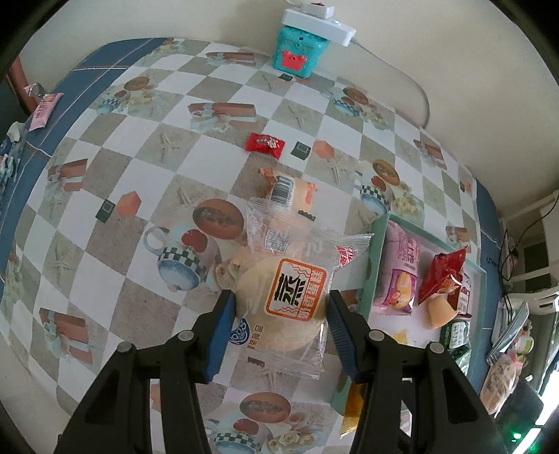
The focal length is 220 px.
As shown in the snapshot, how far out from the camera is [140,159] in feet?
0.657

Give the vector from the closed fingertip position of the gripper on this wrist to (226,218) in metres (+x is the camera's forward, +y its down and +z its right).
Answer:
(0.076, -0.056, -0.051)

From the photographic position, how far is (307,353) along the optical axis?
113 millimetres

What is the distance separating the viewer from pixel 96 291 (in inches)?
6.14

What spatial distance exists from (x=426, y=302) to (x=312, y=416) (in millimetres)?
205

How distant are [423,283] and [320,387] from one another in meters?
0.182

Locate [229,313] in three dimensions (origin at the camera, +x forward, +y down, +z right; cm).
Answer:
(9.8, 3.5, -2.4)

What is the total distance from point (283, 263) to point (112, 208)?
0.203 m

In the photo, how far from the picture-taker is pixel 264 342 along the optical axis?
0.104m

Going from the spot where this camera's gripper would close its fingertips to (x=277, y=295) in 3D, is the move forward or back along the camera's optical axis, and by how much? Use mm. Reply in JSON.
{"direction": "back", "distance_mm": 29}

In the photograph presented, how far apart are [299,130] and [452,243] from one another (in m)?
0.310

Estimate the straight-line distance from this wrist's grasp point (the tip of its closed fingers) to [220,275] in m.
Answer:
0.082

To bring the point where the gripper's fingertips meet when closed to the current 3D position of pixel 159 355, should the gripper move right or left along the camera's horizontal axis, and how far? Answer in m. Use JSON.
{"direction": "left", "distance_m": 0.046}

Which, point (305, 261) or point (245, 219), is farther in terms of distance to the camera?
point (245, 219)

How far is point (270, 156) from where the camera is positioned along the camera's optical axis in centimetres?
23.6

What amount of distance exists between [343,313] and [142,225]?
198mm

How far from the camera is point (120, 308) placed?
160mm

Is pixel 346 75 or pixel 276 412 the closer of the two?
pixel 276 412

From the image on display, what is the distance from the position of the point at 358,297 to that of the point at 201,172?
218 millimetres

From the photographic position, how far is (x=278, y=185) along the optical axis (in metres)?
0.186

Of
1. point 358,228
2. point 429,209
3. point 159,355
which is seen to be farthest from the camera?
point 429,209

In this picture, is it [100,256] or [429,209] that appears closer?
[100,256]

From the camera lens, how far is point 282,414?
0.550ft

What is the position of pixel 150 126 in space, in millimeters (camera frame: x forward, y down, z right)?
(212, -147, -165)

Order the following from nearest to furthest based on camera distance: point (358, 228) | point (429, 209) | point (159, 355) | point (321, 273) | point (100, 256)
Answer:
point (159, 355) → point (321, 273) → point (100, 256) → point (358, 228) → point (429, 209)

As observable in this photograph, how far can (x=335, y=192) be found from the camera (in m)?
0.243

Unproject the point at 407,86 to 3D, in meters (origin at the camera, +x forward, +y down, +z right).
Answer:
(0.280, -0.300, 0.251)
